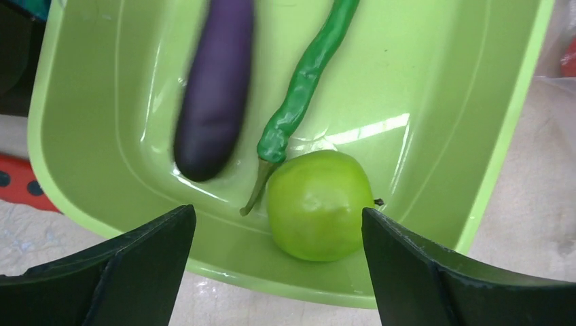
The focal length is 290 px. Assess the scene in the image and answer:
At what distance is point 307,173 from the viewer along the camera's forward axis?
18.3 centimetres

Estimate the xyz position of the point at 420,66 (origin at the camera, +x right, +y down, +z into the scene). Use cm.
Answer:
(11.1, -8.4, 25.2)

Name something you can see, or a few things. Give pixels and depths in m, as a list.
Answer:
- lime-green ball [318,204]: 0.177 m
- long green pod [306,81]: 0.226 m
- purple eggplant [214,95]: 0.200 m

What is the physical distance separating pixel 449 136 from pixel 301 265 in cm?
14.4

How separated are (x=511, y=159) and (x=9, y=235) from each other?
1.449 ft

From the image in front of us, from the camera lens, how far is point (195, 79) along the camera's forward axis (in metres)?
0.199

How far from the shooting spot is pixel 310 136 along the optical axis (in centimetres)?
25.1

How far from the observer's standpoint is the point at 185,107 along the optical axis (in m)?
0.201

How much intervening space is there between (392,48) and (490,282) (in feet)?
0.764

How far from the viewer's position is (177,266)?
0.124 m

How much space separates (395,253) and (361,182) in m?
0.089

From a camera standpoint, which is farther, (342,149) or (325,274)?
(342,149)

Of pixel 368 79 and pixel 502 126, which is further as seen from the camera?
pixel 368 79

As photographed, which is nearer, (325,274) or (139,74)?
(325,274)

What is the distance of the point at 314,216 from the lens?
0.581ft

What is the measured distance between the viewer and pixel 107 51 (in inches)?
8.08

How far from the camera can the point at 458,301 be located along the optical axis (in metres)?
0.063

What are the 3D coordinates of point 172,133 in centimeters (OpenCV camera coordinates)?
(-10.2, -2.6, 24.8)
